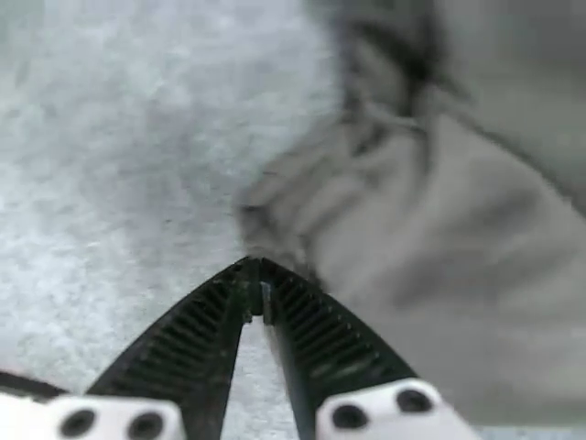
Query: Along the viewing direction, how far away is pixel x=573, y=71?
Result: 3.8 inches
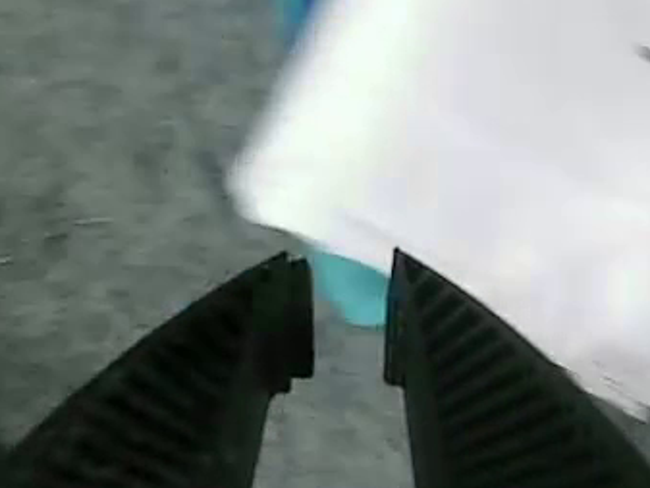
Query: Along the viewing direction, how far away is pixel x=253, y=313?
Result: 4.8 inches
